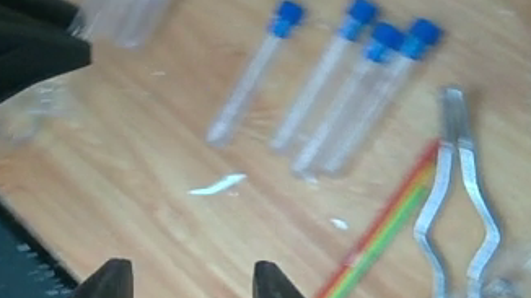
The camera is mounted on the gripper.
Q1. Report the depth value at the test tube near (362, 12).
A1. The test tube near (362, 12) is at a depth of 11.4 in.

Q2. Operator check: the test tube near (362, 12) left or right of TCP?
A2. To bring the tool in line with the test tube near (362, 12), nudge it right.

